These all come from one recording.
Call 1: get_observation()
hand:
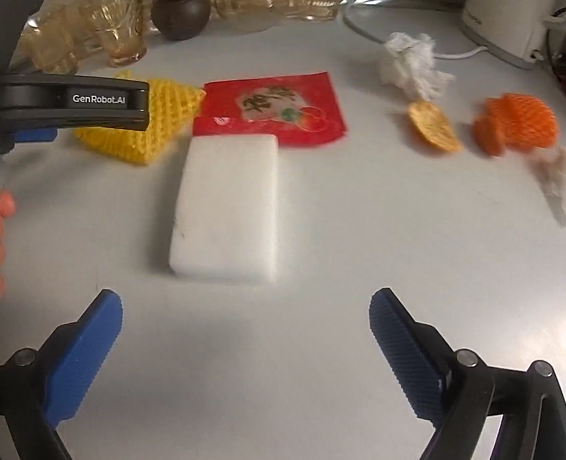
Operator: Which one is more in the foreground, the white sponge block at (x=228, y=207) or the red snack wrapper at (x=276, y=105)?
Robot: the white sponge block
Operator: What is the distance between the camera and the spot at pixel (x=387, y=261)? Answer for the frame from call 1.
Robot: 18.5 centimetres
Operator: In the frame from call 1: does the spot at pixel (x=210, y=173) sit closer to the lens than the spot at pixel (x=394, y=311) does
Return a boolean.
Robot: false
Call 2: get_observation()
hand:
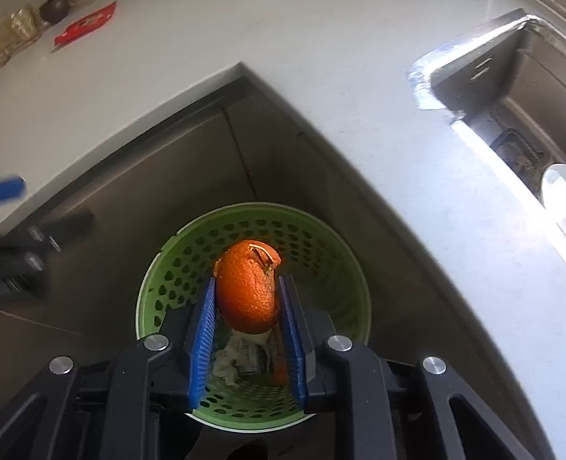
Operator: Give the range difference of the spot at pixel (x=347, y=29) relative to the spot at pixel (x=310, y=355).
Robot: 19.6 centimetres
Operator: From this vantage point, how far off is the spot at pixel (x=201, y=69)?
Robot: 26.8 centimetres
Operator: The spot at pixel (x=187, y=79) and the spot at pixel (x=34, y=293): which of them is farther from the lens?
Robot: the spot at pixel (x=187, y=79)
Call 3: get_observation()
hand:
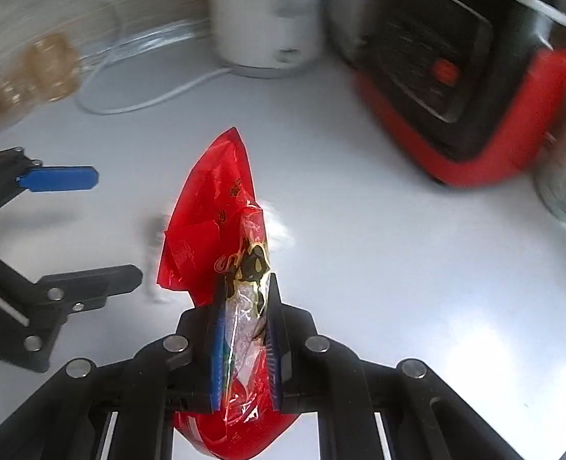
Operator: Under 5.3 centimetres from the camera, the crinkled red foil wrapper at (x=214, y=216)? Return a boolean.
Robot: false
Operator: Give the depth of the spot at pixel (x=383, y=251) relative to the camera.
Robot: 23.4 centimetres
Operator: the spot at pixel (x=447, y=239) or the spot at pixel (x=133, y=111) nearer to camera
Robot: the spot at pixel (x=447, y=239)
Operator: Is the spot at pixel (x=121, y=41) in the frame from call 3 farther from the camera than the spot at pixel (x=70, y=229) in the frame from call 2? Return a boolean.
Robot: true
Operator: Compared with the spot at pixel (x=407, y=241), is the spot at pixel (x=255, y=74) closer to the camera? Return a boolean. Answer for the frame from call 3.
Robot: false
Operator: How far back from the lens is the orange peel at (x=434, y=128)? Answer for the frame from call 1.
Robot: 23.5 centimetres
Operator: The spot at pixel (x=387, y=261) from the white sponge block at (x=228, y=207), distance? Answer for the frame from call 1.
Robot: 10.2 centimetres
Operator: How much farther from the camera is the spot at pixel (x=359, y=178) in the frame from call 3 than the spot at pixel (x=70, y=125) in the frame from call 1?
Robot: 16.0 centimetres
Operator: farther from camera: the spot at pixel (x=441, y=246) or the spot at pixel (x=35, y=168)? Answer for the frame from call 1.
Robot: the spot at pixel (x=35, y=168)
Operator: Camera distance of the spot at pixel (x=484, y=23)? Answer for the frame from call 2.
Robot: 27.2 centimetres
